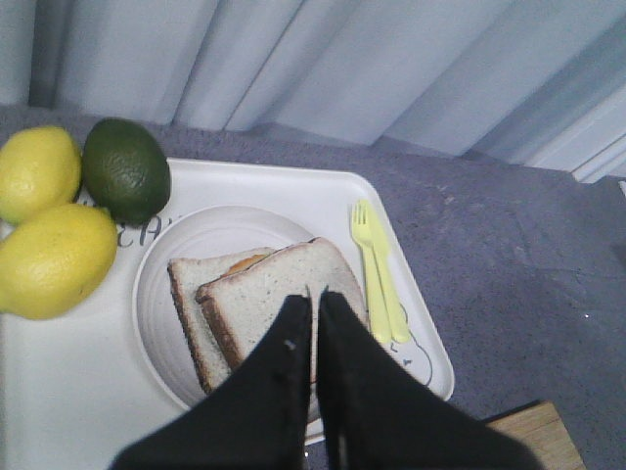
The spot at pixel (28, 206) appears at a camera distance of 12.0 inches.
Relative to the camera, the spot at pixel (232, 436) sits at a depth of 2.4 inches.
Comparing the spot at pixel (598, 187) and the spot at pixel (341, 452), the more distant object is the spot at pixel (598, 187).
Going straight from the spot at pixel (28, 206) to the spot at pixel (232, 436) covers 11.8 inches.
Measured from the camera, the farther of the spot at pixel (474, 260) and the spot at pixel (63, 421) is the spot at pixel (474, 260).
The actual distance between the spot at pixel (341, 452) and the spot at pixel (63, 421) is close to 11.2 inches.
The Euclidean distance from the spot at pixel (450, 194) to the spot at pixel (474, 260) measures 4.0 inches.
